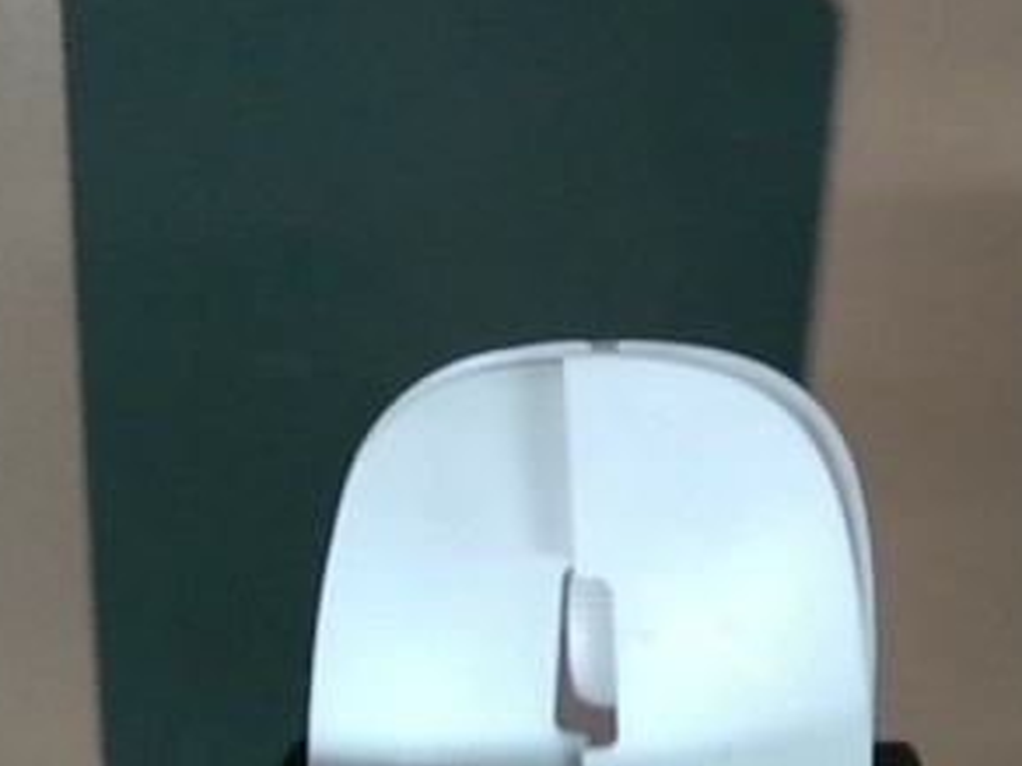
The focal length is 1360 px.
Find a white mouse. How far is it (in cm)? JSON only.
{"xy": [593, 662], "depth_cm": 13.8}
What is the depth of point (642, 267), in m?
0.291
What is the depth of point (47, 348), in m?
0.306
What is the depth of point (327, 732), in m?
0.140
